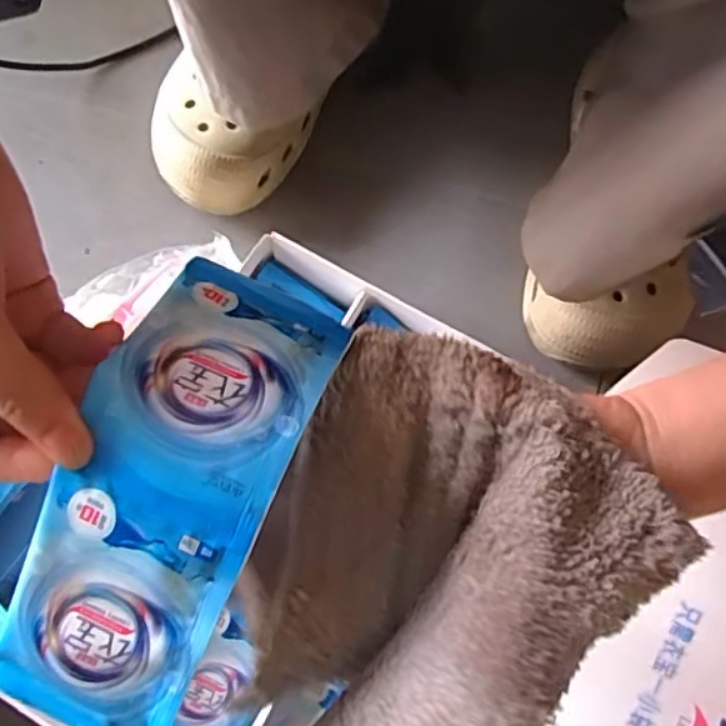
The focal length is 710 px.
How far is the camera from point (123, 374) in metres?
0.210

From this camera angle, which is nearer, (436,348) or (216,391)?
(216,391)

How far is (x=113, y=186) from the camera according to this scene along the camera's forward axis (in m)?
0.484

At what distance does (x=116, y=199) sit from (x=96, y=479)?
1.048ft

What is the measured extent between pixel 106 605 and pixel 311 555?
0.221ft

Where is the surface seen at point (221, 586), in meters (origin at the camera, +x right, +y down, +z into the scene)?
(-0.043, 0.068, 0.210)

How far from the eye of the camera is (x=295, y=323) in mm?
249

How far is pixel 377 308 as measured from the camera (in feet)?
1.372

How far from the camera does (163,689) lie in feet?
0.706

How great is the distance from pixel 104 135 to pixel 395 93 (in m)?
0.210

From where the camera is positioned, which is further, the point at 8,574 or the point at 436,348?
the point at 8,574

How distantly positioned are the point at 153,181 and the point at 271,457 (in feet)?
1.125

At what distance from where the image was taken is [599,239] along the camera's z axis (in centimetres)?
31.4

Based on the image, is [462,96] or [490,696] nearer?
[490,696]

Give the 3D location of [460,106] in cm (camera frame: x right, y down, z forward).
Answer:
(6.8, -18.3, 52.5)

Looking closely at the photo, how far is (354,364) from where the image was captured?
250 mm

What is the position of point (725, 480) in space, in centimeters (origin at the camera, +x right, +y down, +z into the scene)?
(12.7, 4.2, 25.9)

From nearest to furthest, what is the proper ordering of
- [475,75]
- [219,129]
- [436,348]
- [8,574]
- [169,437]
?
[169,437] < [436,348] < [8,574] < [219,129] < [475,75]

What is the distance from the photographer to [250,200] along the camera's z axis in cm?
47.2

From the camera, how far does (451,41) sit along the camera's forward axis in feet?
1.708

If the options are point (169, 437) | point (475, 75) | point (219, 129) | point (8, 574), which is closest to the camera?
point (169, 437)

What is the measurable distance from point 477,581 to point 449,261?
306 millimetres

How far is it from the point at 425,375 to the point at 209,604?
4.20 inches
